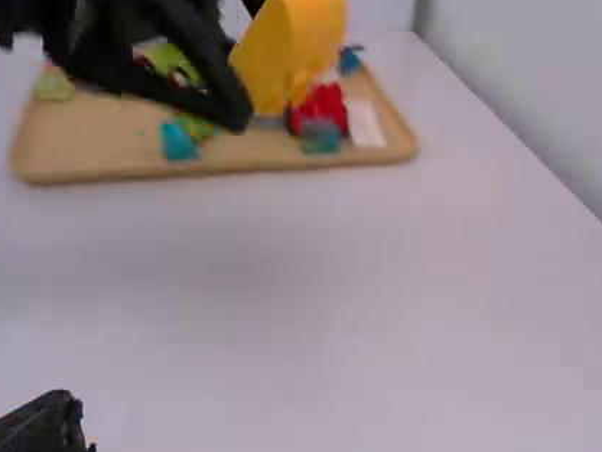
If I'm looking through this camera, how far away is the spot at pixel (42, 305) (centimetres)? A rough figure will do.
Approx. 39 centimetres.
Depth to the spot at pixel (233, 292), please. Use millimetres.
Approx. 405 millimetres.
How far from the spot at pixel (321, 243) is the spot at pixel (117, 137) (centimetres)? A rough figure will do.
Approx. 24 centimetres.
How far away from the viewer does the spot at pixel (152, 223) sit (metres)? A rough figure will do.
Approx. 0.46 metres.
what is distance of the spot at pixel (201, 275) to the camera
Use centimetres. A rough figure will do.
Approx. 42 centimetres.
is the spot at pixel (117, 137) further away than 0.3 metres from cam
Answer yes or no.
Yes.
